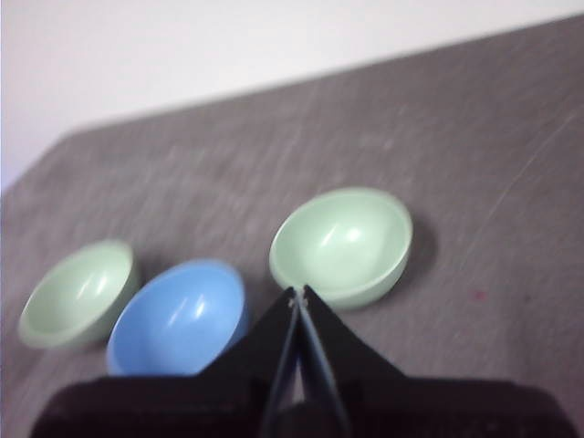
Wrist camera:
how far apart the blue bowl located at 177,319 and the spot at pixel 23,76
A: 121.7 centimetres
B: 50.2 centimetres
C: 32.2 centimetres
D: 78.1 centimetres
D
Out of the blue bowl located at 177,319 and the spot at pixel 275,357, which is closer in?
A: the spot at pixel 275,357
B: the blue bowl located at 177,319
A
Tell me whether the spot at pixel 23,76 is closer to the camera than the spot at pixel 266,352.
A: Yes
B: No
B
